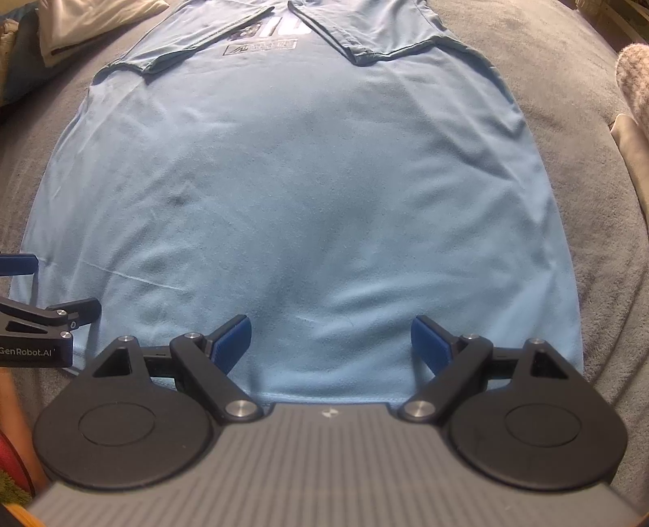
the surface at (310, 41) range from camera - 24.5 cm
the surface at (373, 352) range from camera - 14.8 cm
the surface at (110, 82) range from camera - 24.5 cm
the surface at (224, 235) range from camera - 17.2 cm
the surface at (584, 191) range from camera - 18.0 cm
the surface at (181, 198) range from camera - 18.1 cm
